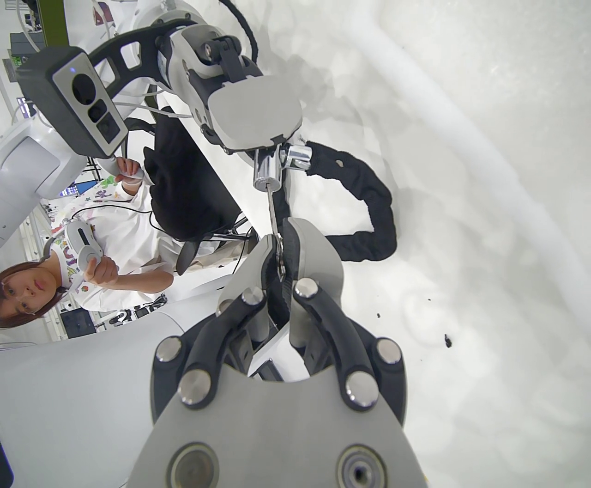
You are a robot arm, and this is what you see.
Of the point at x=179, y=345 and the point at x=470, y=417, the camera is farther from the point at x=470, y=417.
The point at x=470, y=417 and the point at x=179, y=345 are 32 cm apart.
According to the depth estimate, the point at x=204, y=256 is 89 cm from the camera.
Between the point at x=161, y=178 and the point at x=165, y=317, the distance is 29 cm.
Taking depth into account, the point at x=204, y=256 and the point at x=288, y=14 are 82 cm apart.
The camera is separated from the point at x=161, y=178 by 48 cm.
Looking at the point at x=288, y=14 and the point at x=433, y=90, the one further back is the point at x=288, y=14.
